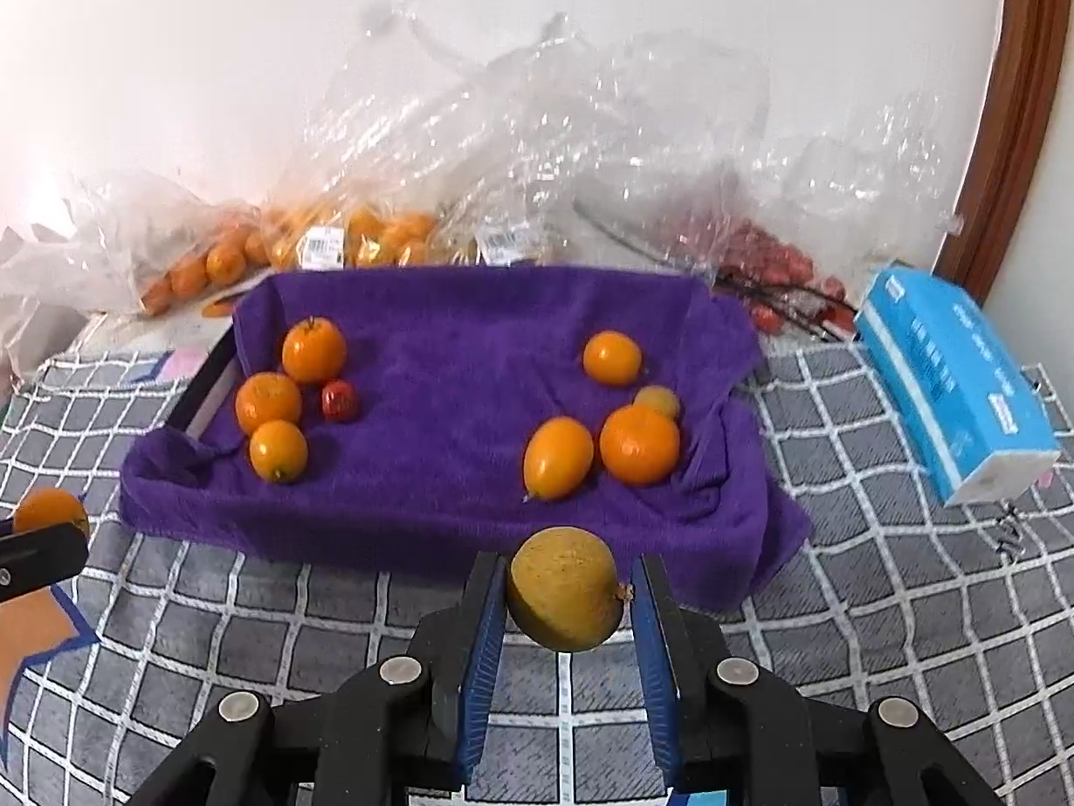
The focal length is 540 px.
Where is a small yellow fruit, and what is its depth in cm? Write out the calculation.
Location: (566, 596)
Edges: (566, 527), (566, 651)
Span in the image = 651 - 527 = 124 px
True span ~ 2.7 cm
Distance = focal length * true span / span in the image = 540 * 2.7 / 124 = 11.8 cm
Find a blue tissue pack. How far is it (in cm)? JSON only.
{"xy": [978, 427], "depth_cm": 22.8}
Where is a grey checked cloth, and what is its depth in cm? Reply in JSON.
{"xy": [1012, 629], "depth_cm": 19.9}
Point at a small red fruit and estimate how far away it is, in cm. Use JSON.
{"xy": [338, 396], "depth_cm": 28.7}
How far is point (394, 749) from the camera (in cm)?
6.4
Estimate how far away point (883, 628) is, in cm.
20.8
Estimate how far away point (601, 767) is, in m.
0.18
